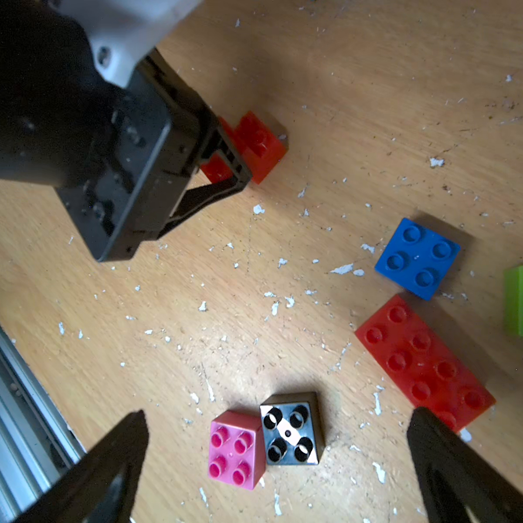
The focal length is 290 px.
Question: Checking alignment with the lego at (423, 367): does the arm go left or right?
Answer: Right.

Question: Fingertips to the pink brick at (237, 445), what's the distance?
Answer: Roughly 3.9 in.

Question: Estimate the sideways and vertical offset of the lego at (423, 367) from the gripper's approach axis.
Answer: Right by 3.1 in, down by 1.0 in.

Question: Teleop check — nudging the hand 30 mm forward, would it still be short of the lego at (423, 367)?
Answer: Yep.

